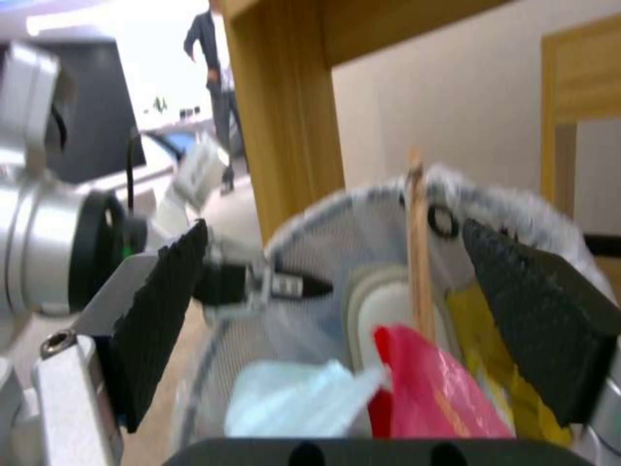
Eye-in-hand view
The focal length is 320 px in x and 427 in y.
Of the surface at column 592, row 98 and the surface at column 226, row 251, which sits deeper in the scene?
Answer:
The surface at column 592, row 98.
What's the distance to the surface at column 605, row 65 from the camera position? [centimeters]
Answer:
37.5 cm.
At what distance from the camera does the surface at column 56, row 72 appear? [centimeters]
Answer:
18.6 cm.
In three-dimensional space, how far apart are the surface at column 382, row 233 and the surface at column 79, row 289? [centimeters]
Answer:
20.8 cm.
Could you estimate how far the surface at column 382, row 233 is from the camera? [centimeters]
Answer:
23.9 cm.
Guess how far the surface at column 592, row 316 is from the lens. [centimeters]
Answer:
7.3 cm.
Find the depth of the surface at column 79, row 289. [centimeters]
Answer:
19.7 cm.
